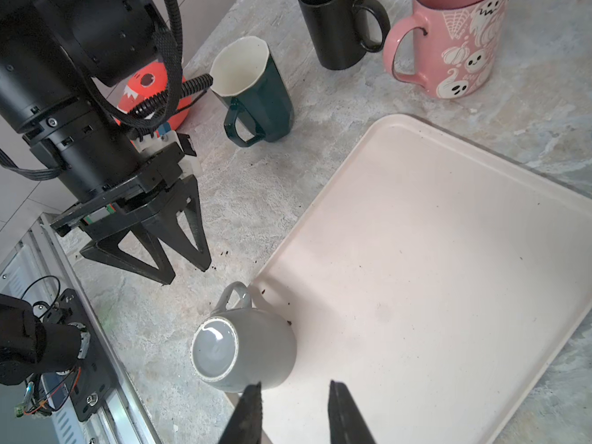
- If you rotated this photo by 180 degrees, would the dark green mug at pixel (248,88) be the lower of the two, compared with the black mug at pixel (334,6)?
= no
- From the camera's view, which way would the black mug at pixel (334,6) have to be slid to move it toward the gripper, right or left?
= left
